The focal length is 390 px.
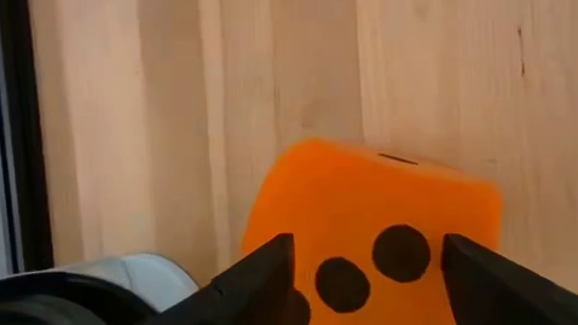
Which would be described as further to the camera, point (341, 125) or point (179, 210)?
point (179, 210)

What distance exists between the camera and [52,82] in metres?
0.344

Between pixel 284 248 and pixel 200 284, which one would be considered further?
pixel 200 284

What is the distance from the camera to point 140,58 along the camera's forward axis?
30.1 centimetres

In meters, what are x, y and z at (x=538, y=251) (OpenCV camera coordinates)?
(0.128, 0.046, 0.186)

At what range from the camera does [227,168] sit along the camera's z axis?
0.885 feet

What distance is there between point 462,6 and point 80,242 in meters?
0.327

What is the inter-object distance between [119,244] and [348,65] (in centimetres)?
22.2

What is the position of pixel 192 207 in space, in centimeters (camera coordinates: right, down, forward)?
(-6.7, 3.2, 28.3)

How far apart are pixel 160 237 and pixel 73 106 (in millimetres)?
131

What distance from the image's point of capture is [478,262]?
0.081m

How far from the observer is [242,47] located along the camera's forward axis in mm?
263

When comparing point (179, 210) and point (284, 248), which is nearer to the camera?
point (284, 248)

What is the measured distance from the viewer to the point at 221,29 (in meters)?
0.270

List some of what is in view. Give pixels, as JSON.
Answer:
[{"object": "orange die", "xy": [376, 262]}]

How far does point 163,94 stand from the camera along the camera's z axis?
29.3 cm

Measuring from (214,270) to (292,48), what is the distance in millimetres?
158

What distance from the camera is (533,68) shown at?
0.612 ft
